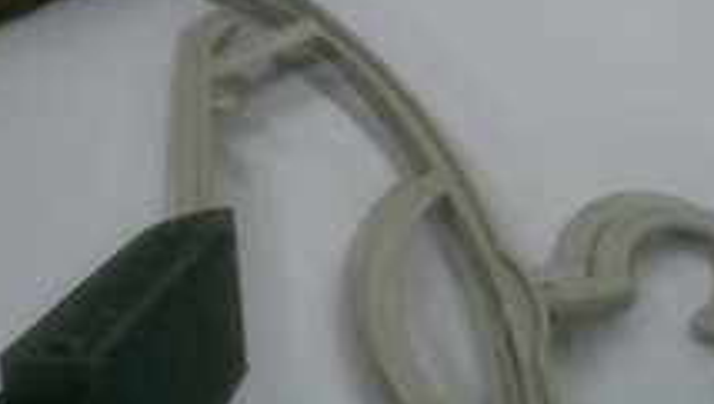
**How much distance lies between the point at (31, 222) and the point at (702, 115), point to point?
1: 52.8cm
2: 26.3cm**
2: 26.3cm

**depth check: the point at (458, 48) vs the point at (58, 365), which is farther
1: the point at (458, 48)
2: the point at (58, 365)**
1: the point at (458, 48)

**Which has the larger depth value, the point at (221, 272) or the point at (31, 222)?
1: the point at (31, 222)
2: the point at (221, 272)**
1: the point at (31, 222)

